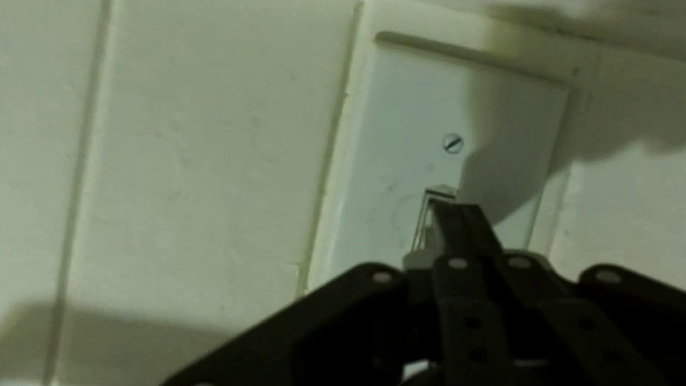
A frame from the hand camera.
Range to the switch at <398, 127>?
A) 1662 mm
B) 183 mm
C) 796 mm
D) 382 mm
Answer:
B
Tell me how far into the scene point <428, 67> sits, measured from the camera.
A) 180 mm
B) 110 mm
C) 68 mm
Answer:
A
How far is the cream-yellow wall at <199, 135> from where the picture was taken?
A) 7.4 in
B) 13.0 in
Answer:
A
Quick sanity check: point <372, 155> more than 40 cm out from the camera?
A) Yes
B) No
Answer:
B
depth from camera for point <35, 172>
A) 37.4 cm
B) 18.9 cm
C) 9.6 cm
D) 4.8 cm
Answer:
B
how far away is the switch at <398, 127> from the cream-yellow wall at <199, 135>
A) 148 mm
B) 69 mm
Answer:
B
